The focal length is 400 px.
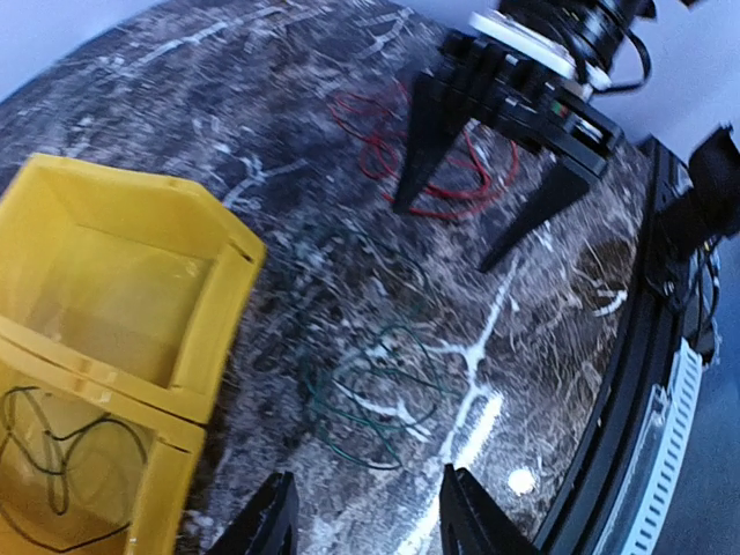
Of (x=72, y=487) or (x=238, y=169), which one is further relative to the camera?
(x=238, y=169)

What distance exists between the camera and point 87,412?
0.679 feet

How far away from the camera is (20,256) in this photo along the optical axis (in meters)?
0.203

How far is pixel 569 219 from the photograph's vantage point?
1.145ft

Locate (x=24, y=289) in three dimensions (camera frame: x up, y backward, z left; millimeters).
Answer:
(-8, -214, 241)

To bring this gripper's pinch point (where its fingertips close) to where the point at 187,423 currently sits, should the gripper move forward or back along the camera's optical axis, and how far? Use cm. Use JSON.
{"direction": "forward", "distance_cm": 9.4}

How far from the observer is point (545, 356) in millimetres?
280

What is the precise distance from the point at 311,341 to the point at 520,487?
0.178 meters

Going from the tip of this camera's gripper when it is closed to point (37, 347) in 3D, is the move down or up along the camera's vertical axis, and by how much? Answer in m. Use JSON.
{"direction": "up", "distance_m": 0.020}

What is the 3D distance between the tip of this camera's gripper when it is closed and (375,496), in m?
0.151

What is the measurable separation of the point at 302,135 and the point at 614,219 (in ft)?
1.091

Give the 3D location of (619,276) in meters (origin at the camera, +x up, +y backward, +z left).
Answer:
(0.002, -0.329, -0.251)

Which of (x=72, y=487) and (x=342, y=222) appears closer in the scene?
(x=72, y=487)

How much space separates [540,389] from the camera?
0.268 metres

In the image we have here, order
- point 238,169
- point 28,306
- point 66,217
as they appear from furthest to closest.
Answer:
point 238,169
point 66,217
point 28,306

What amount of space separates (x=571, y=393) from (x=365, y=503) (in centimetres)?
17.5

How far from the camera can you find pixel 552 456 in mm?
246

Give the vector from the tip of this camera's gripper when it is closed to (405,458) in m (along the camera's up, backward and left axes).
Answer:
(-0.060, -0.141, -0.026)

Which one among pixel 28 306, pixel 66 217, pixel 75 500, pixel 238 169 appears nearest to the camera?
pixel 75 500

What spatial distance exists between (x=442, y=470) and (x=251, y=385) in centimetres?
13.4

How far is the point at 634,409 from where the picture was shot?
0.270 metres

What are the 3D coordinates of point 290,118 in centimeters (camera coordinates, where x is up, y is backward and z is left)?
(15.0, -34.7, 6.5)

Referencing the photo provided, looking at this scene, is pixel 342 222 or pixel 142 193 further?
pixel 342 222

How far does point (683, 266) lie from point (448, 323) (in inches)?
12.19

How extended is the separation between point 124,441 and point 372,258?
0.708 ft

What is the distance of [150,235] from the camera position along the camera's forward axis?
25.2 cm

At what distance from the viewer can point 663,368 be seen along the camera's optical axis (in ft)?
0.960
